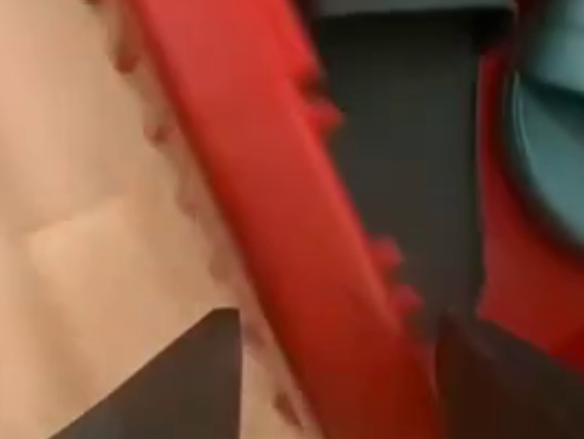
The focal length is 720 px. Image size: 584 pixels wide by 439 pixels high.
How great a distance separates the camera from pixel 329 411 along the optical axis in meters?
0.11

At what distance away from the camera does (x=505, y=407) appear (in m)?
0.08

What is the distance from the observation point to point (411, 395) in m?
0.11

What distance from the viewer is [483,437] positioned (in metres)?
0.09

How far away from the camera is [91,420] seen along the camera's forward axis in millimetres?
69

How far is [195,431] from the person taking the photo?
0.07 meters

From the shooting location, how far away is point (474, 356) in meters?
0.09
